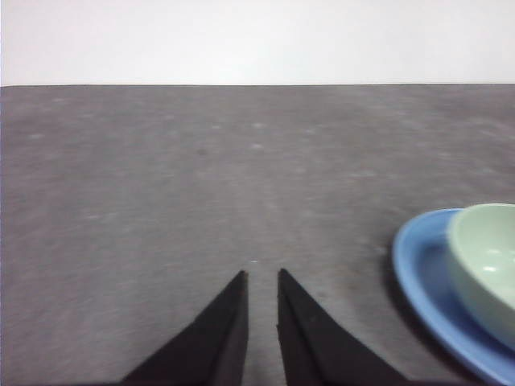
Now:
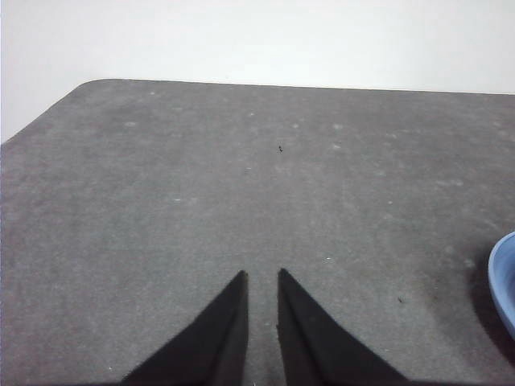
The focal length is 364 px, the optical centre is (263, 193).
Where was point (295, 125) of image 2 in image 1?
[216, 126]
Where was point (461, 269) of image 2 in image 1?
[374, 257]
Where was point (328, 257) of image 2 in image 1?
[253, 261]
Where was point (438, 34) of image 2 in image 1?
[344, 30]
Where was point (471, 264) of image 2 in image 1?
[383, 252]
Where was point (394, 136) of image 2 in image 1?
[311, 132]
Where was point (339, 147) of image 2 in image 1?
[260, 147]
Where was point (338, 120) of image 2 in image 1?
[258, 118]
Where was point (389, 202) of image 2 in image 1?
[309, 198]
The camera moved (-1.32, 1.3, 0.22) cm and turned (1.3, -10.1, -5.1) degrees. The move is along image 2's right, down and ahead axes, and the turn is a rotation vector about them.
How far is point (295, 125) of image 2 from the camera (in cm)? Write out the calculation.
Same point in image 1: (216, 126)
Lens distortion: small
Corrected for the turn = (216, 126) rotated by (-1.3, 10.1, 5.1) degrees = (286, 134)
Shift in x = 286 - 295 = -9 px, too small to triangulate
Depth by eye ~ 55.0 cm
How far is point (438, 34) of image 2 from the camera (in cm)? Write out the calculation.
Same point in image 1: (344, 30)
Lens distortion: small
Corrected for the turn = (344, 30) rotated by (-1.3, 10.1, 5.1) degrees = (429, 41)
Shift in x = 429 - 438 = -9 px, too small to triangulate
Depth by eye ~ 66.9 cm
